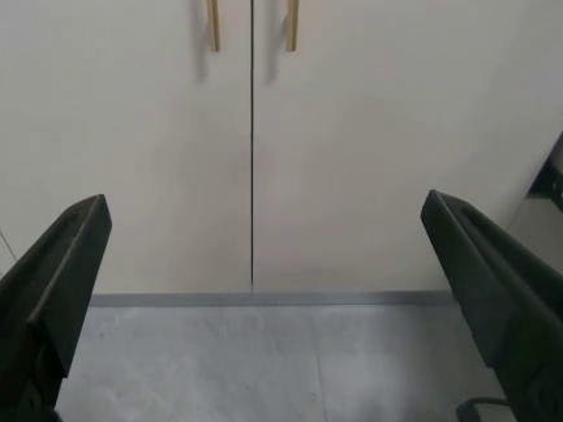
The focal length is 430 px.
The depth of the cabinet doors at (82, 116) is 49.7 cm.
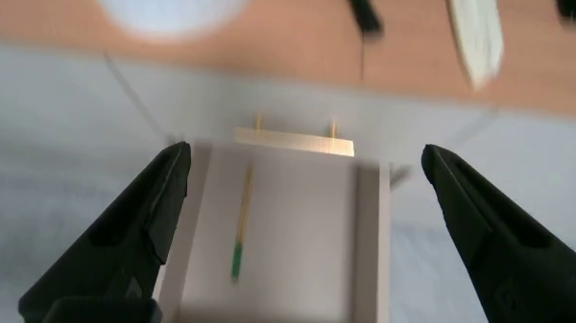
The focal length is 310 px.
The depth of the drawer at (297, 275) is 60.4 cm.
